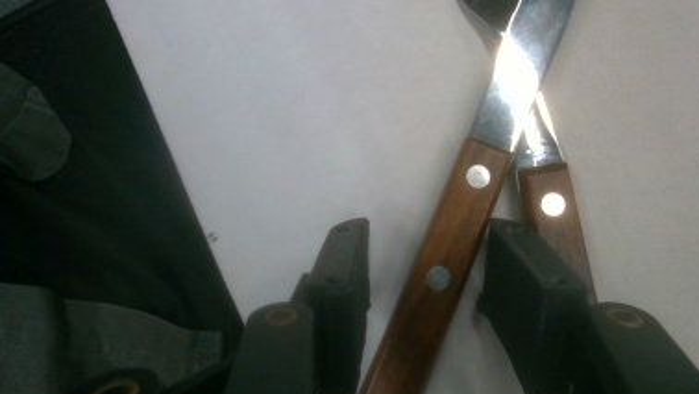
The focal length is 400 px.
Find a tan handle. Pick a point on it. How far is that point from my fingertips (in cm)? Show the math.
Where the fingertips would meet: pixel (423, 245), depth ≈ 11.2 cm
Tan handle: pixel (396, 380), depth ≈ 10.5 cm
Ahead = object depth - fingertip depth = 10.5 - 11.2 = -0.7 cm
Right of the fingertips ≈ -0.7 cm
Down from the fingertips ≈ 3.5 cm
Straight-line distance = sqrt(ahead^2 + right^2 + down^2) = sqrt((-0.7)^2 + (-0.7)^2 + 3.5^2) = 3.6 cm
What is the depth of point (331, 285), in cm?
7.2
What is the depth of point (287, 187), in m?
0.122
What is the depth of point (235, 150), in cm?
12.4
